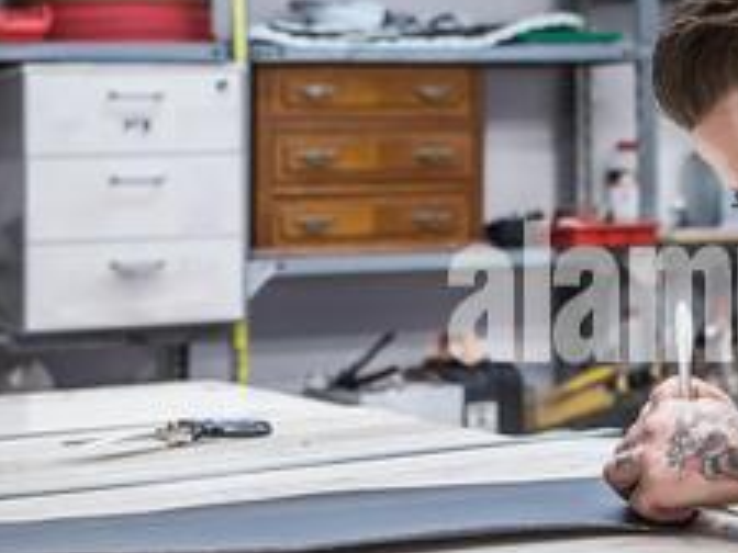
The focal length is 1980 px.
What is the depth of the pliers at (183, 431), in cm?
216.6
